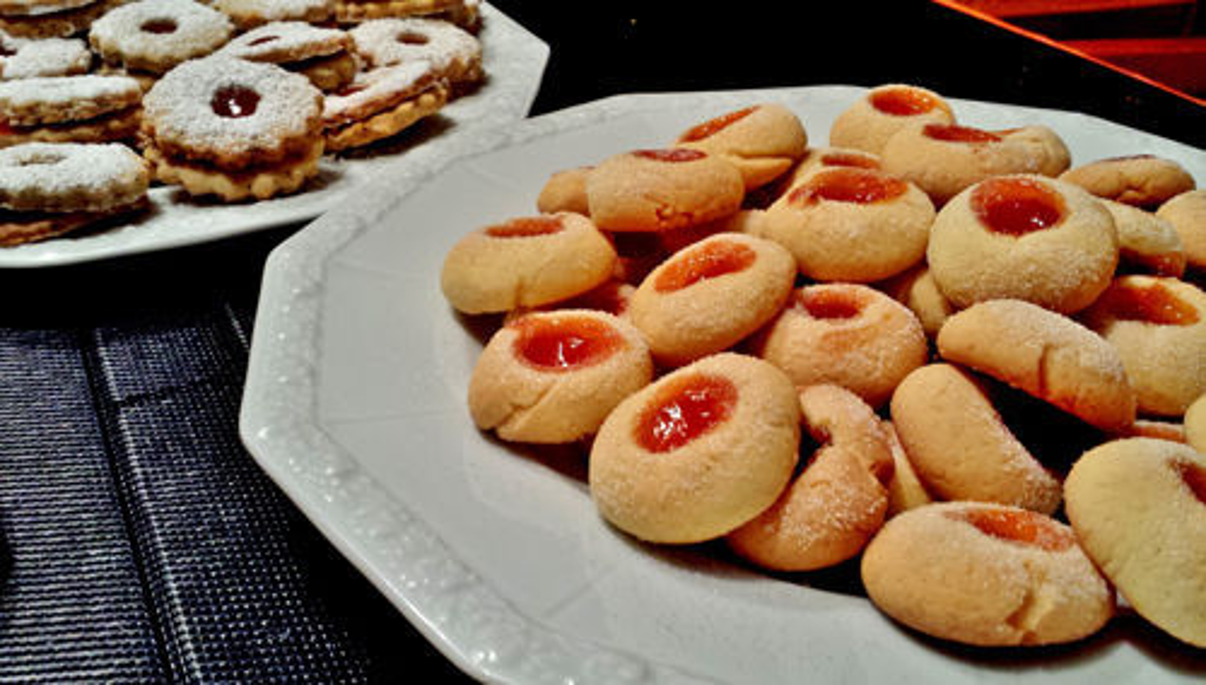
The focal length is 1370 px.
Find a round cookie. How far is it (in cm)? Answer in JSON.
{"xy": [985, 577], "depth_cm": 21.2}
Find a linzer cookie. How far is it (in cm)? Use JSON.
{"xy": [235, 129], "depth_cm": 33.5}
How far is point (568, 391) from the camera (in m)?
0.243
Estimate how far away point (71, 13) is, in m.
0.400
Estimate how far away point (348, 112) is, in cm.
35.5
